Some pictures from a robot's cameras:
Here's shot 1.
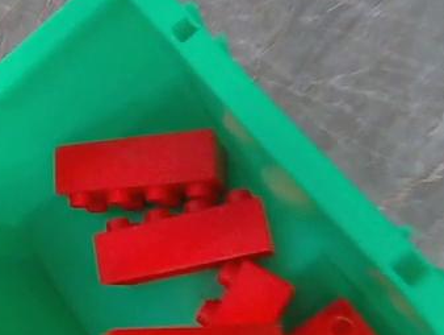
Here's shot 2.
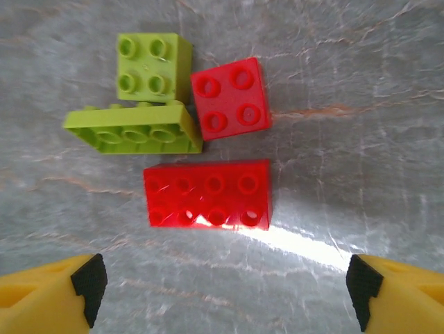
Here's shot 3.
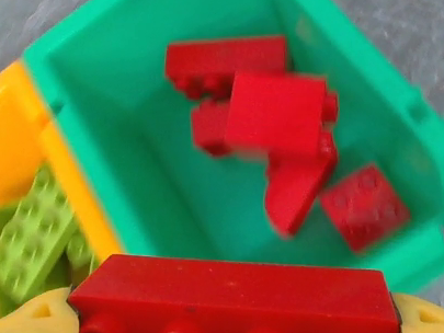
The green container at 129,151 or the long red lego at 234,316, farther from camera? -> green container
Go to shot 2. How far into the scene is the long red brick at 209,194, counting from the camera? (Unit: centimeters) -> 13.2
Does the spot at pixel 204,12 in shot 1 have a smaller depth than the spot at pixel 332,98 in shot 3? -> No
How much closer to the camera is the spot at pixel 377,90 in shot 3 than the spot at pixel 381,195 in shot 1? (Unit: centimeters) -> 5.9
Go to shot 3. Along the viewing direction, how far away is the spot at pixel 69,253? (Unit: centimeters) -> 23.6
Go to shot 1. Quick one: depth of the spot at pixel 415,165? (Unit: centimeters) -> 20.9
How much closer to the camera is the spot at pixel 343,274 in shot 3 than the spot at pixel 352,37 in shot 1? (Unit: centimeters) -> 14.6
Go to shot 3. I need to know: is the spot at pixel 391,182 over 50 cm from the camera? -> No
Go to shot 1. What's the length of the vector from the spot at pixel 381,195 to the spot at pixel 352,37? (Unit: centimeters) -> 6.8
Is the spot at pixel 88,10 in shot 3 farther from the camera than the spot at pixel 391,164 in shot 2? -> Yes
